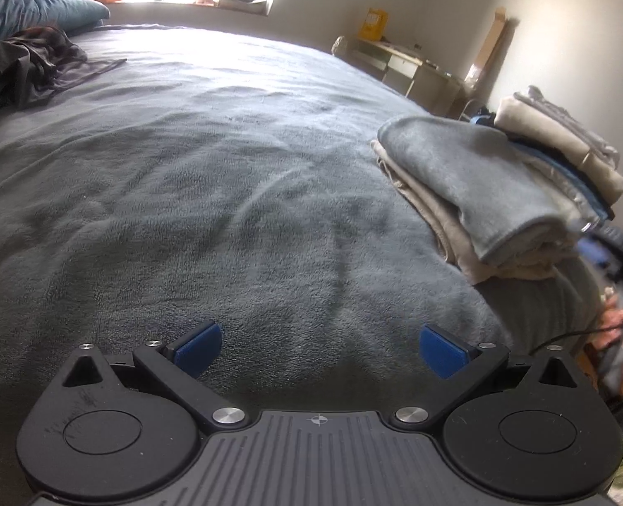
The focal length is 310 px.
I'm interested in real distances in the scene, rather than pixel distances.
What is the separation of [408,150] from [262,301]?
239mm

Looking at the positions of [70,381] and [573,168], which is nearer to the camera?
[70,381]

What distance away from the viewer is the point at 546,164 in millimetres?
376

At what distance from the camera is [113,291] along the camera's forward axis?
16.1cm

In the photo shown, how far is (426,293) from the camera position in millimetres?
241

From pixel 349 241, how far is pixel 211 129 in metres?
0.215

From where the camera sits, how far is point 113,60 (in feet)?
1.582

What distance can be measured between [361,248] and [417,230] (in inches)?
3.30

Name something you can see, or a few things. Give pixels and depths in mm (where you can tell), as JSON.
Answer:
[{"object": "desk", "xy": [406, 66], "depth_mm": 1617}, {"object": "dark rumpled garment", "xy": [34, 68]}]

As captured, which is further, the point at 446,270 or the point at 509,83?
the point at 509,83

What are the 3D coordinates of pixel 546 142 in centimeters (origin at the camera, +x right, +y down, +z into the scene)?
(36.4, -17.4, 36.1)

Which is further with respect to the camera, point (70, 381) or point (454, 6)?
point (454, 6)

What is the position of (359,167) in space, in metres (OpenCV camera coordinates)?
(0.059, -0.105, 0.372)

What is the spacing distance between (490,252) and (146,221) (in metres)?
0.280

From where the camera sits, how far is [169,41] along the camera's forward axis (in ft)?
2.433

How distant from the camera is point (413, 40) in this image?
198.5 centimetres

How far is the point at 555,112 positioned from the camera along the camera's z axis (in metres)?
0.358

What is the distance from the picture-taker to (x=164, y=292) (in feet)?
0.566
